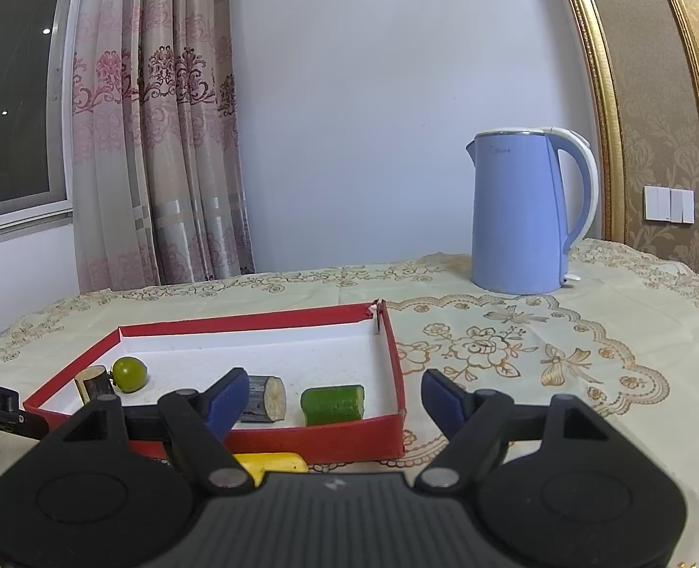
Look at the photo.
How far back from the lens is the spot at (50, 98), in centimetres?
Around 72.8cm
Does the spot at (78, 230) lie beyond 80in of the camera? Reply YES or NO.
NO
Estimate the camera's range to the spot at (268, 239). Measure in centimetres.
Around 137.8cm
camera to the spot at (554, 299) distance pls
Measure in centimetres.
Around 42.9cm
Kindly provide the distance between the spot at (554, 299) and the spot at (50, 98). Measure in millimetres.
Around 1393mm
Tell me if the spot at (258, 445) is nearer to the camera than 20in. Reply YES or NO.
YES
